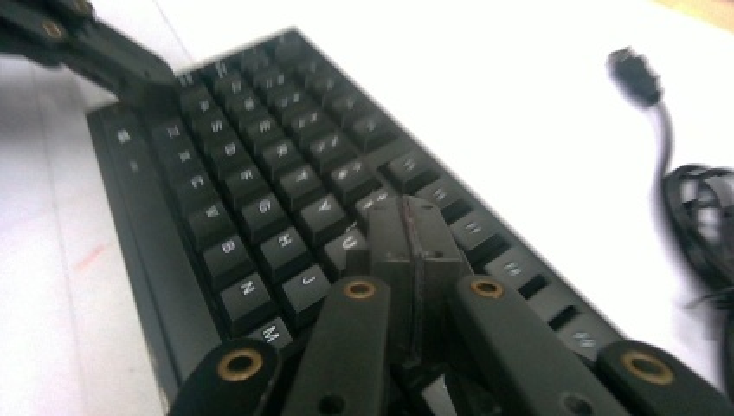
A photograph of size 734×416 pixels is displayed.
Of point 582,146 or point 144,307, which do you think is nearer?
point 144,307

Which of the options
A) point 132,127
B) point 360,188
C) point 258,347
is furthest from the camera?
point 132,127

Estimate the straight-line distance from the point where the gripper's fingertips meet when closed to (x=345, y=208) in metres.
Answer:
0.040

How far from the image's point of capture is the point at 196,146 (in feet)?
0.577

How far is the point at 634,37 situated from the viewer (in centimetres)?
24.4

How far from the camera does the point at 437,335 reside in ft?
0.263

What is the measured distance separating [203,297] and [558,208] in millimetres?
148

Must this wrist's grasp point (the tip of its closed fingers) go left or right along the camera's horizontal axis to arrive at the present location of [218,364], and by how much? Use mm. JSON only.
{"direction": "left", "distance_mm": 31}

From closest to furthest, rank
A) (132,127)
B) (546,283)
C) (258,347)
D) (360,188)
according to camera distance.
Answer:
(258,347) < (546,283) < (360,188) < (132,127)

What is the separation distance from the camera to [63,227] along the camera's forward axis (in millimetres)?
170

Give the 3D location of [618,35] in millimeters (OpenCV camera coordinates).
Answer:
(166, -113, 245)

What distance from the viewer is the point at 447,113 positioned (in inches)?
8.07

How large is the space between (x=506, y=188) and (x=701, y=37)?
0.194 m

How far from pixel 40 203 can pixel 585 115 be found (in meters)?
0.279

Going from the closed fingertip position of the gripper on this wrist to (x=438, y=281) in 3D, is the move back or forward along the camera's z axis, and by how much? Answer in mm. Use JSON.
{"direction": "back", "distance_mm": 33}

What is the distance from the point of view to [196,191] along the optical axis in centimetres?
15.5

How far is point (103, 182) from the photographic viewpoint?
0.609 ft

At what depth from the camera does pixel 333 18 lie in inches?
10.62

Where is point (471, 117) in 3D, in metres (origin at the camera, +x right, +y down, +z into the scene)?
(0.057, -0.049, 0.203)

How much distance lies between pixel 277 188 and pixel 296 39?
0.113 meters

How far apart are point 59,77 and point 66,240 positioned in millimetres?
139

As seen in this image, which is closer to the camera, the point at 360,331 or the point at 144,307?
the point at 360,331

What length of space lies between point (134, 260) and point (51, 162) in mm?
103

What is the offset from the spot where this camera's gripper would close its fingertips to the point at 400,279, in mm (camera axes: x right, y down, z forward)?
(-2, 9, -33)

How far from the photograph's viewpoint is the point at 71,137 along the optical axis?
20.6 centimetres

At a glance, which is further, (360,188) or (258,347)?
(360,188)

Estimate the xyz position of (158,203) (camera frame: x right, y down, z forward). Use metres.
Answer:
(-0.085, -0.001, 0.154)
